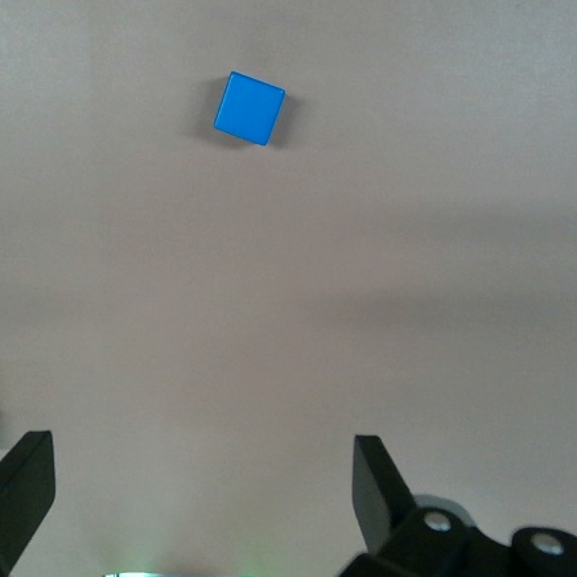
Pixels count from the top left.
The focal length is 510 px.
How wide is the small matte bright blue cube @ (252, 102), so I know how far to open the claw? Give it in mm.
49 millimetres
